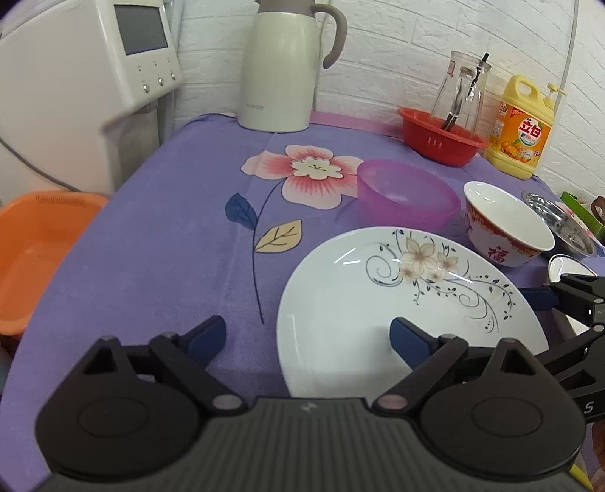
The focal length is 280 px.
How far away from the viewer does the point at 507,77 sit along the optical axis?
464 mm

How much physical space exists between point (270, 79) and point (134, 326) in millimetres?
393

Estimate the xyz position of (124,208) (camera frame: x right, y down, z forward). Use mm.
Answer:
(-181, -41, 226)

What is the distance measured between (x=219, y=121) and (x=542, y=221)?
0.51 metres

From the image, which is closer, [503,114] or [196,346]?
[196,346]

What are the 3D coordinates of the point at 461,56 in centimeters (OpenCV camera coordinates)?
(24.8, -32.3, 33.5)

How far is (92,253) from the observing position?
0.18 metres

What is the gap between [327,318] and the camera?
0.16 metres

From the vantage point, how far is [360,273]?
0.19 meters

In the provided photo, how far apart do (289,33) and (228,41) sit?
18.0 cm

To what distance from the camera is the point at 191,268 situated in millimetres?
187

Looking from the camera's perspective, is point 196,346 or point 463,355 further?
point 196,346

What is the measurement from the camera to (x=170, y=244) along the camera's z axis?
20.0 centimetres

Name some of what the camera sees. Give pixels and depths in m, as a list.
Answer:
- cloth (170, 245): 0.199 m

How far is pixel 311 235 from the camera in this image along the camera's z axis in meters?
0.23

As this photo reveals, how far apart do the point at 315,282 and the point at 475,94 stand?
0.47m

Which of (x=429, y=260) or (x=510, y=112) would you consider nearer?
(x=429, y=260)

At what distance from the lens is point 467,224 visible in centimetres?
24.4
